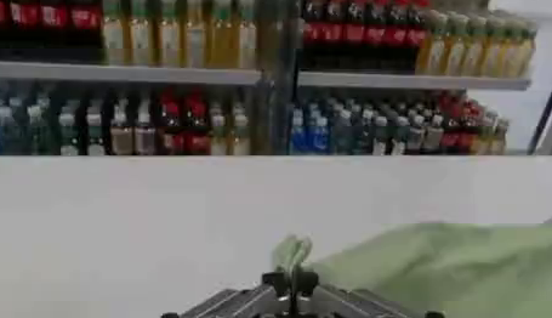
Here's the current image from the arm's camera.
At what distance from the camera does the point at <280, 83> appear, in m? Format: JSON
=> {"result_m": 1.123}
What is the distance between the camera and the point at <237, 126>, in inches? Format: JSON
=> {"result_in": 48.8}
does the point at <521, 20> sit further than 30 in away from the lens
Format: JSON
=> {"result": true}
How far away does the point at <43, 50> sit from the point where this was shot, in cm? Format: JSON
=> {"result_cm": 104.0}
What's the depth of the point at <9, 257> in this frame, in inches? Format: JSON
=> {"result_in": 11.9}
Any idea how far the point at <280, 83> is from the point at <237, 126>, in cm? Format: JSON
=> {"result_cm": 20.9}
